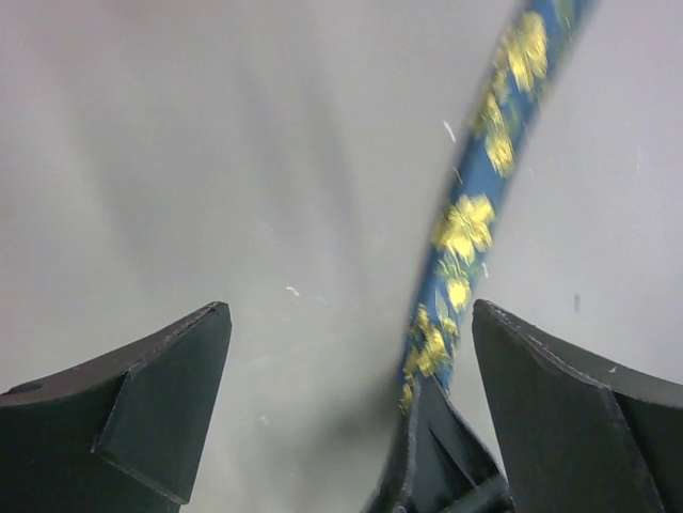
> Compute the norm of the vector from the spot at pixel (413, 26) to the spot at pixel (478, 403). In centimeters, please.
approx. 29.0 cm
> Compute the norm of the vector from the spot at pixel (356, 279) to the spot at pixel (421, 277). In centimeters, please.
approx. 5.0 cm
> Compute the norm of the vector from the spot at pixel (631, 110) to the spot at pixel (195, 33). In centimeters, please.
approx. 33.8 cm
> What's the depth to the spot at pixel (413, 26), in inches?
approx. 11.0 in
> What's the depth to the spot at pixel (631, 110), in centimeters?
approx. 34.0 cm
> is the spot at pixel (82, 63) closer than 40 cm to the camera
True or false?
true
